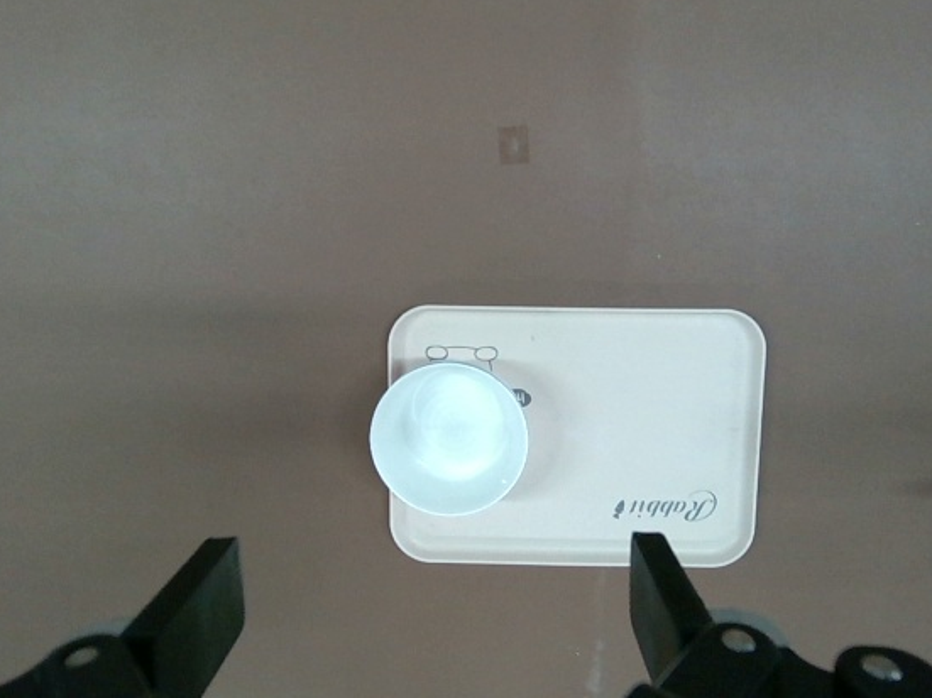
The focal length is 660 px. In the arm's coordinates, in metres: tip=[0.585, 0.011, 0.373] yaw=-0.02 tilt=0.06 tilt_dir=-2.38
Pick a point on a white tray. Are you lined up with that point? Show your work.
White tray: at (638, 398)
Going straight down, the gripper lands at: (486, 316)
Gap right in the image ≈ 0.124 m
Gap up in the image ≈ -0.070 m
Image right, in the arm's axes = (cos(yaw), sin(yaw)) = (cos(-0.02), sin(-0.02)) = (1.000, -0.020)
Image up, in the arm's axes = (-sin(yaw), cos(yaw)) = (0.020, 1.000)
Move = gap right · image right + gap up · image up = 0.124 · (1.000, -0.020) + (-0.070) · (0.020, 1.000) = (0.123, -0.072) m
Goal = tip + move = (0.585, 0.011) + (0.123, -0.072) = (0.708, -0.061) m
Length of the move = √(0.123² + (-0.072)²) = 0.143 m
Lined up (within 0.02 m)? 0.143 ≥ 0.02, so no
